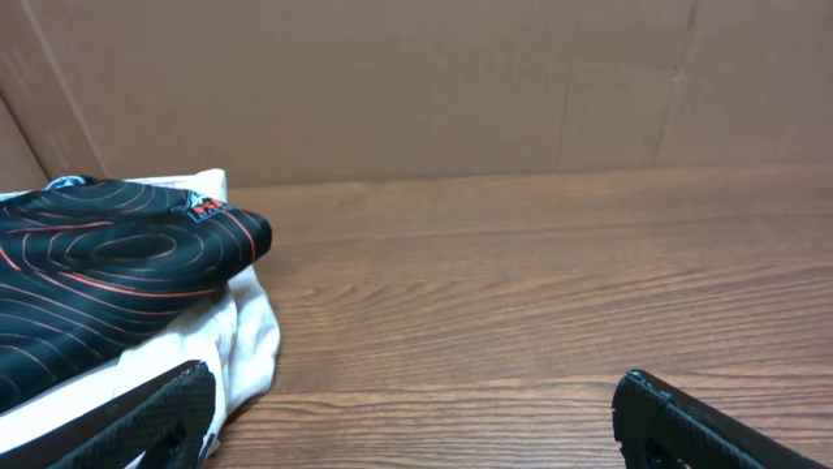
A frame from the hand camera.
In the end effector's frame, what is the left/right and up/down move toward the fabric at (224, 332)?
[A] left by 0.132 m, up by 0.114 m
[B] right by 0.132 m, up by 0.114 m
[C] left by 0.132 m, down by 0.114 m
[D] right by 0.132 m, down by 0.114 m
[C]
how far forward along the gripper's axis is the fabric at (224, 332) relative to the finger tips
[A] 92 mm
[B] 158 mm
[B]
